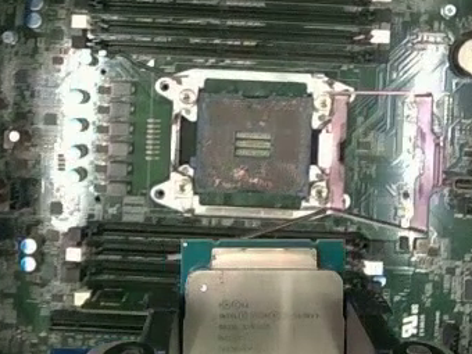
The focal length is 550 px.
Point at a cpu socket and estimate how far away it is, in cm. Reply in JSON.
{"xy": [251, 154], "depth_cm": 28.6}
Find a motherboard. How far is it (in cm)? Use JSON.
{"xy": [146, 107], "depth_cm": 28.8}
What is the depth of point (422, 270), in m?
0.291
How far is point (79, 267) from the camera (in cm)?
27.2
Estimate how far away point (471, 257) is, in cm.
29.1
